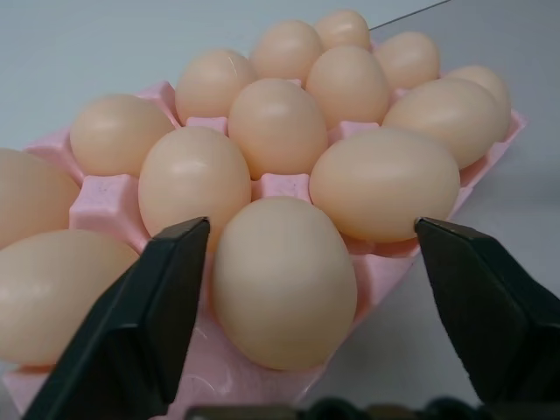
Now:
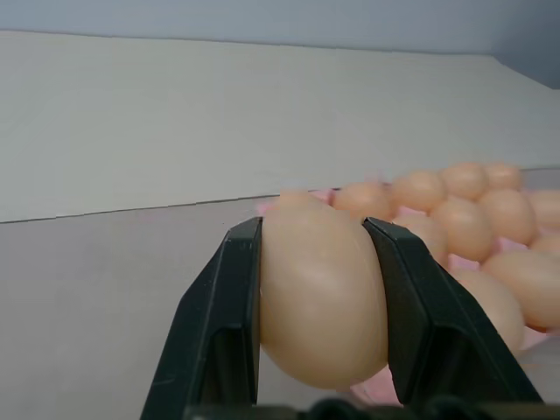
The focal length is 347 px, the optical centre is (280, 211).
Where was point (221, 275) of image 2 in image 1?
on the gripper
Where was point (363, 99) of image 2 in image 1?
out of view
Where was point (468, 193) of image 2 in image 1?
[293, 68]
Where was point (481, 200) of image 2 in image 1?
[310, 73]
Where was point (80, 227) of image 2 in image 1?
out of view
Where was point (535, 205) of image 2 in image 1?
[386, 61]
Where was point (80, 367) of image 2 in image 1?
out of view
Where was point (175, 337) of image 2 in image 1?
on the gripper
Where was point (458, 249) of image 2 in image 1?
[273, 162]
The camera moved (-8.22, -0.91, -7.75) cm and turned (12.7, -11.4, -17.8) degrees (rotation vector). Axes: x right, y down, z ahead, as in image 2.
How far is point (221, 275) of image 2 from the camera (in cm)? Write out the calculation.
In image 1: it moves with the camera, so can't triangulate
Depth by eye ≈ 7.1 cm
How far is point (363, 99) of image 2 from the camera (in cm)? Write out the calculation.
In image 1: out of view, so can't triangulate
Depth by eye ≈ 47.2 cm
